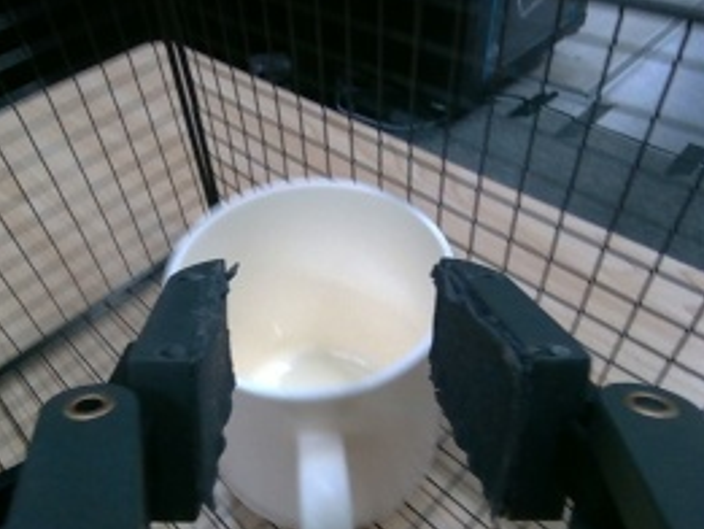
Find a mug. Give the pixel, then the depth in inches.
(308,238), 7.9 inches
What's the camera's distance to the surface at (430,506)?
The z-distance from the camera to the surface at (430,506) is 8.3 inches.
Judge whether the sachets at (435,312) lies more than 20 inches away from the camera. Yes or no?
I can't spot any sachets.
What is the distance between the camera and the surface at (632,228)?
The surface at (632,228) sits 44.5 inches from the camera.
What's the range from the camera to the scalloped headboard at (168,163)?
I'd need a view that shows the scalloped headboard, and this one doesn't.
